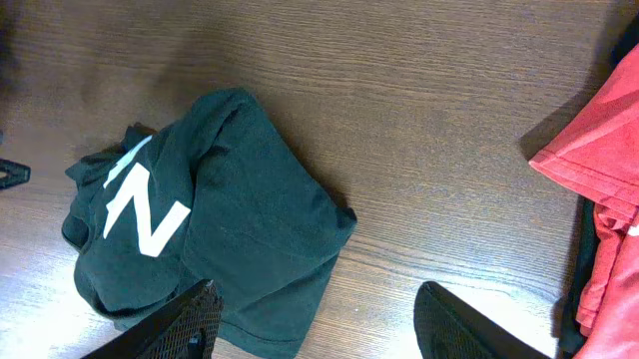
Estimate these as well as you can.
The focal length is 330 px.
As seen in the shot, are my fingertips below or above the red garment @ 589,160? Below
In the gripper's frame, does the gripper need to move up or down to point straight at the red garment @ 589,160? Down
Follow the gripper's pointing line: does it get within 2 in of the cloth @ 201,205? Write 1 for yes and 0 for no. 0
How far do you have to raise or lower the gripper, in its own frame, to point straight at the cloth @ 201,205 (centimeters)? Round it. Down by 6 cm
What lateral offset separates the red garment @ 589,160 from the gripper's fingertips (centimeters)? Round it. Right by 24 cm
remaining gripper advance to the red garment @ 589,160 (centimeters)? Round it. 19 cm
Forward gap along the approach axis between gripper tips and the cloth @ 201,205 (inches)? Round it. 6 in
